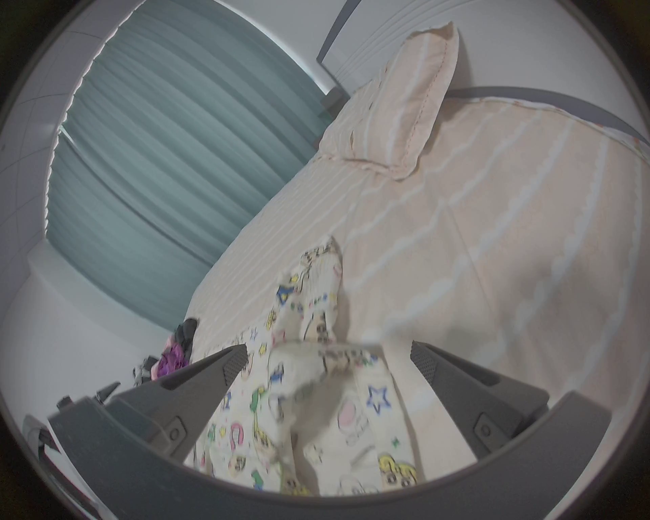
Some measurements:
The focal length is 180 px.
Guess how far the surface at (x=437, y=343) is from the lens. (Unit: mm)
122
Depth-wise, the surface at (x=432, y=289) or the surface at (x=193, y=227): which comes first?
surface at (x=432, y=289)
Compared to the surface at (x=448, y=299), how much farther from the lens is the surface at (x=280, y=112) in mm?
901
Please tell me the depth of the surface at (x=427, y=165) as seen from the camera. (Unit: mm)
256
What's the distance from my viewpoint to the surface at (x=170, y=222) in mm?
1195
